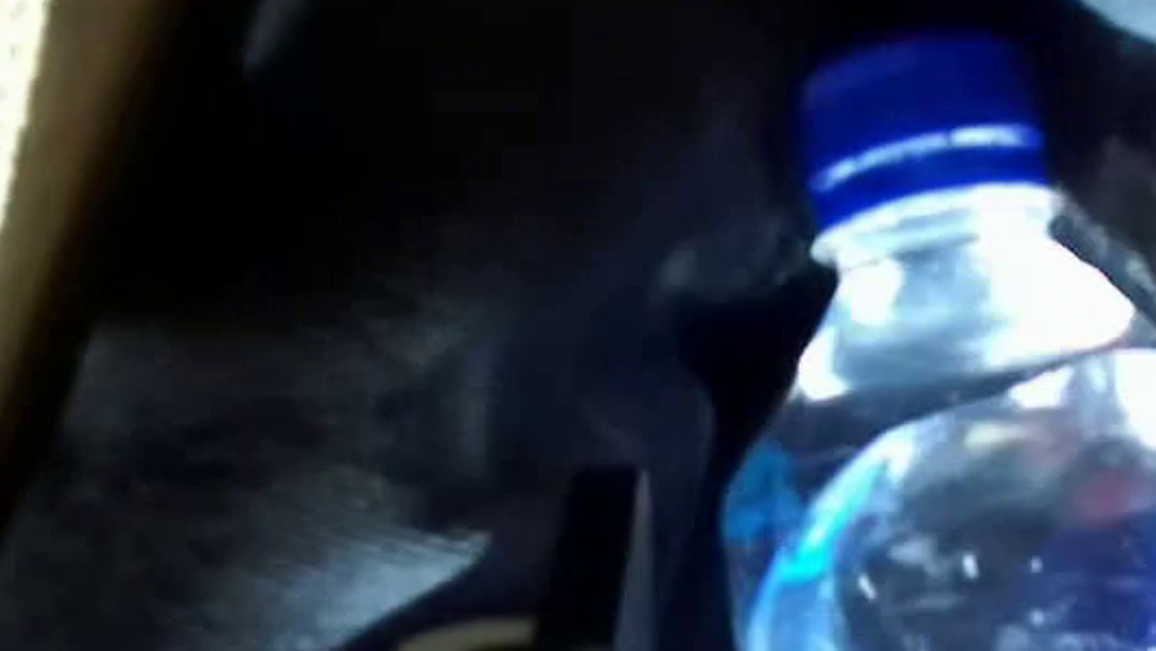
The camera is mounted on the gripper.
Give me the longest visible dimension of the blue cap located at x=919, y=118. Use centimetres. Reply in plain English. The span of the blue cap located at x=919, y=118 along its longest direction is 2.7 centimetres.
